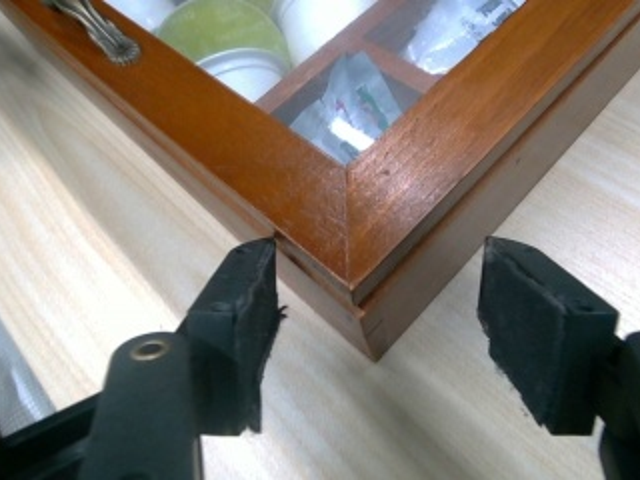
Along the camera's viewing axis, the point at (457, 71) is 0.109 metres out.
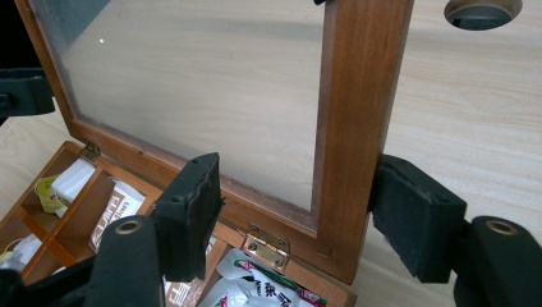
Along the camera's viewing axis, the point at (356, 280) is 0.163 metres out.
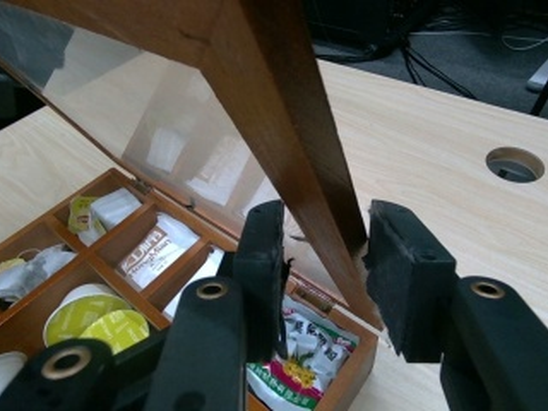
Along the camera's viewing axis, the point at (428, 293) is 0.072 metres out.
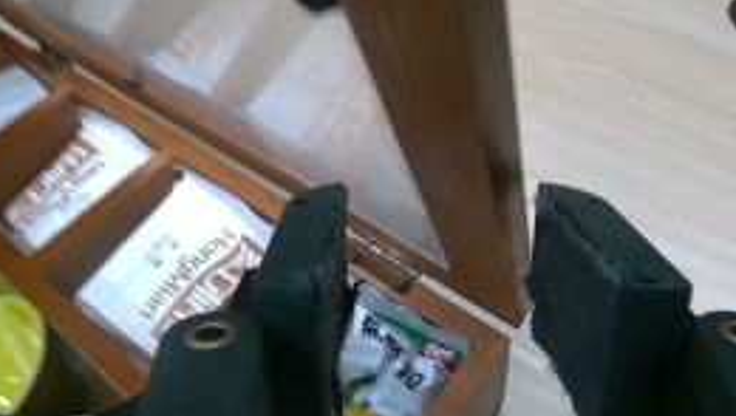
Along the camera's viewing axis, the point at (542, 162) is 0.253 metres out.
